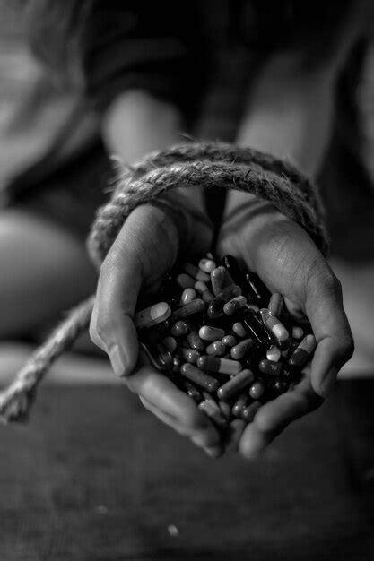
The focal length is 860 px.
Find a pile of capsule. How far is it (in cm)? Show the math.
Pixel: (224, 338)
Edges: (158, 291), (289, 386)
Apparent size = √((289 - 158)² + (386 - 291)²) = 162 px
Actual size ≈ 8.1 cm
Distance from the camera = focal length × actual size / apparent size = 860 × 8.1 / 162 = 43.0 cm
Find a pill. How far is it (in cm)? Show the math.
Pixel: (219, 365)
Edges: (197, 361), (240, 368)
Apparent size = √((240 - 197)² + (368 - 361)²) = 44 px
Actual size ≈ 2.2 cm
Distance from the camera = focal length × actual size / apparent size = 860 × 2.2 / 44 = 43.0 cm
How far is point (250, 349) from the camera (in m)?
0.433
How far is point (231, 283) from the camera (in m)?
0.447
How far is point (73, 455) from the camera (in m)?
0.557
